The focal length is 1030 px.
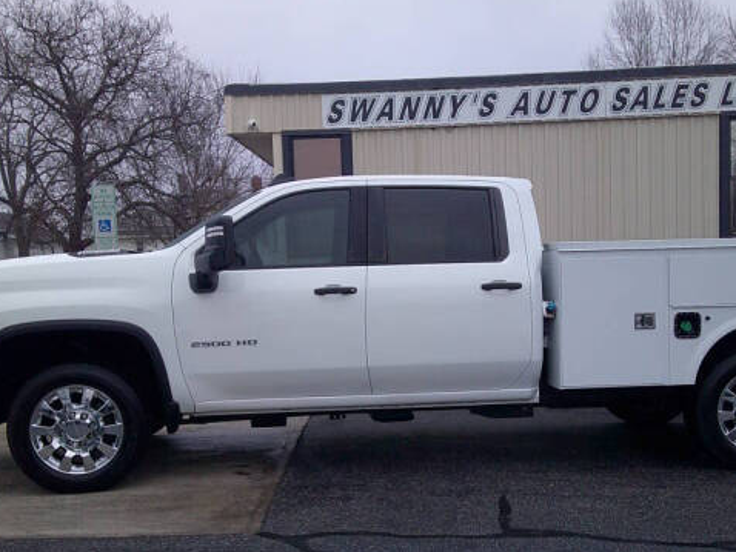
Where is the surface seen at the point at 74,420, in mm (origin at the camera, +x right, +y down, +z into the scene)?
(-1895, 937, 6640)

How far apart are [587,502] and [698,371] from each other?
1420 mm

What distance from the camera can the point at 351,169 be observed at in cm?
1451

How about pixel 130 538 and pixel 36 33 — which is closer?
pixel 130 538

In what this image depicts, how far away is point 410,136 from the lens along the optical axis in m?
14.5

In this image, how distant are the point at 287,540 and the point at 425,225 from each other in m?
2.48

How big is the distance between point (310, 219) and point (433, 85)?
25.7ft

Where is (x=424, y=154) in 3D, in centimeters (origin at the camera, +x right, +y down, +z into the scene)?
(79, -170, 1449)

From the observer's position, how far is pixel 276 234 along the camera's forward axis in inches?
273

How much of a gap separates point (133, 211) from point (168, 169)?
209 cm

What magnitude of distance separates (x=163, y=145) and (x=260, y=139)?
82.4 ft

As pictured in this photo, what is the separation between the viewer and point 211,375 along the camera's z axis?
6.71 metres

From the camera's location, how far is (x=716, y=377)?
6.97 meters

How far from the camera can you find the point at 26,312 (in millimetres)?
6575

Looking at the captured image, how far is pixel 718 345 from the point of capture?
7.18 metres

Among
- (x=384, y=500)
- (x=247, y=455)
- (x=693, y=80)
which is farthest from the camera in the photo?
(x=693, y=80)

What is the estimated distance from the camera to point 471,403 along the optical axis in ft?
22.9

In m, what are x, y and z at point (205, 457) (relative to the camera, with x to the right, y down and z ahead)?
(-1.27, 1.43, 8.01)

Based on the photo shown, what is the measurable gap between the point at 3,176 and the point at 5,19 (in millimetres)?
6143

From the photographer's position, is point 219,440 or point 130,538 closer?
point 130,538

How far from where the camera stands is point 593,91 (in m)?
14.3

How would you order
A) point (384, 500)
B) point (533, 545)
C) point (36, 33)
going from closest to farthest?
point (533, 545), point (384, 500), point (36, 33)

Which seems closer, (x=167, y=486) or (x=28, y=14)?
(x=167, y=486)
